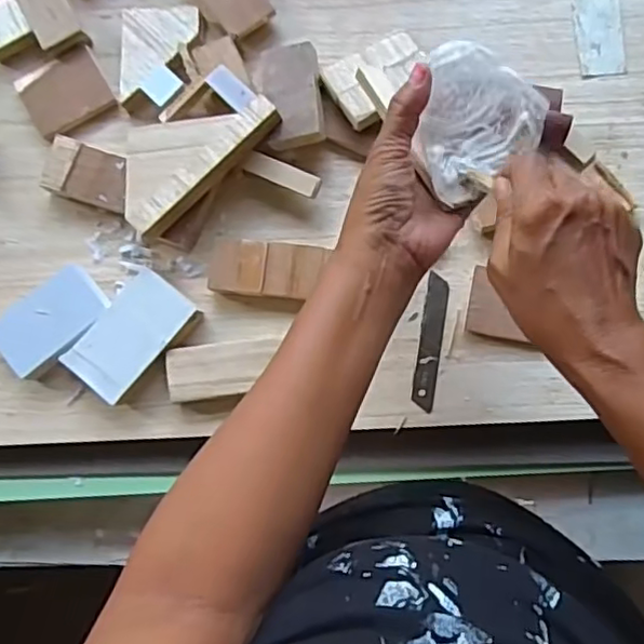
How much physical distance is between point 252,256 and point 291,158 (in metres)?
0.093

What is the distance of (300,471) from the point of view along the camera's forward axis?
1.128 feet

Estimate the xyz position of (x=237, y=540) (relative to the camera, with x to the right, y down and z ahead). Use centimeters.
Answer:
(-3.7, 10.2, 32.5)

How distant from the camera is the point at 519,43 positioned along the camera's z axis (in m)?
0.516

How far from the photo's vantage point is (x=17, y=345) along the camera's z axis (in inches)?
21.07

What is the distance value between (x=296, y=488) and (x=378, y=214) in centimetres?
15.1

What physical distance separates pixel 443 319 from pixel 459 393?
2.28 inches

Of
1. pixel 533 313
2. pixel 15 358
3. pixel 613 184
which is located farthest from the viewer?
pixel 15 358

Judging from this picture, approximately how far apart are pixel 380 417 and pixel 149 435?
0.585 ft

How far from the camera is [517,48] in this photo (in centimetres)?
51.6

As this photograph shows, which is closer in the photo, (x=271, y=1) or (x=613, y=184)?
(x=613, y=184)

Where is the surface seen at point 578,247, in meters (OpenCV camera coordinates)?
(0.122, -0.035, 0.301)

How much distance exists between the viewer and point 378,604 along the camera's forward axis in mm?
298

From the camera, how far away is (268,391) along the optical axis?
0.353m

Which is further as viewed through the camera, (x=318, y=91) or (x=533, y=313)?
(x=318, y=91)

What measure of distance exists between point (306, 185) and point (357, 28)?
14.6 centimetres

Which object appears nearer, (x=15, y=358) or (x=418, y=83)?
(x=418, y=83)

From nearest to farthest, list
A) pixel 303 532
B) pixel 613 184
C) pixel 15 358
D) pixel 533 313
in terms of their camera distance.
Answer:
pixel 533 313 < pixel 303 532 < pixel 613 184 < pixel 15 358

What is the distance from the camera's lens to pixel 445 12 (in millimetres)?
528

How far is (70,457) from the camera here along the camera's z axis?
0.561m

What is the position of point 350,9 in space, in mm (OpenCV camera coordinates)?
(26, -259, 548)

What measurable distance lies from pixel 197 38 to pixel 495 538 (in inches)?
17.20

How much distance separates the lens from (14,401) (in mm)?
545
